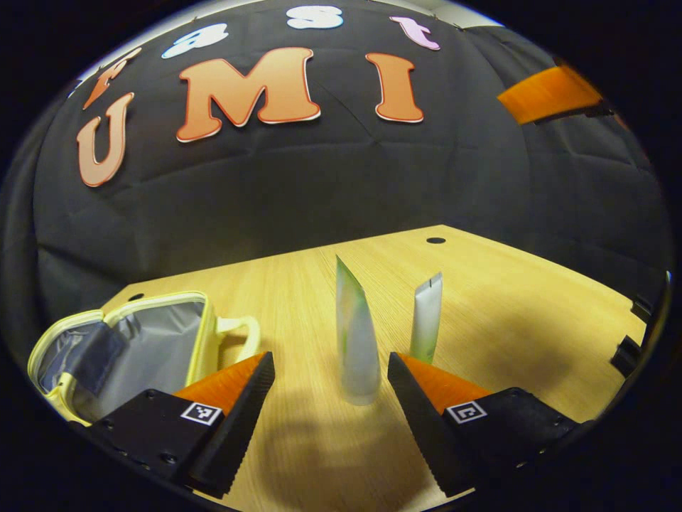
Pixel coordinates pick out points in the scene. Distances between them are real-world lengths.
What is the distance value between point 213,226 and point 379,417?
0.599 m

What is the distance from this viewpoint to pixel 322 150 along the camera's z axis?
0.505 meters

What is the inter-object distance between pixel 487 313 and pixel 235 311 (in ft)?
1.309

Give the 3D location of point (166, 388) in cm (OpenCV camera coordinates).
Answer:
(-20.5, 18.0, 15.9)

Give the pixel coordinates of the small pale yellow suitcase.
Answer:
(131, 342)

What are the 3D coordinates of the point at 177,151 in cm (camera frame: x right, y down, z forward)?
(-41.6, -31.1, 40.4)

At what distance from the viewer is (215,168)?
0.462 meters

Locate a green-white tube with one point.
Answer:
[355,334]

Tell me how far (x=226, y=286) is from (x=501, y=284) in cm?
55.9

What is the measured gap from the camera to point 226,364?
0.728ft

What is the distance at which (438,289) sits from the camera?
145mm

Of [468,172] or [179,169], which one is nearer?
[179,169]

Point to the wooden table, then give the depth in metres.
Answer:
(515, 313), 0.234 metres

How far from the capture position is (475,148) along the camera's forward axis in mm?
560

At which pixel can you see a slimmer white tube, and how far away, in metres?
[426, 321], 0.145 metres

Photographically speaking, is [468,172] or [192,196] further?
[468,172]

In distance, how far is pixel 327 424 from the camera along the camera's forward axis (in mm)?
142

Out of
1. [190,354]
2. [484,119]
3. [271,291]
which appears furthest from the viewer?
[484,119]

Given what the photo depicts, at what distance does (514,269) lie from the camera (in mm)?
342

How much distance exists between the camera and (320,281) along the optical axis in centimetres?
42.4

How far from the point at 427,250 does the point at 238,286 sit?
17.14 inches
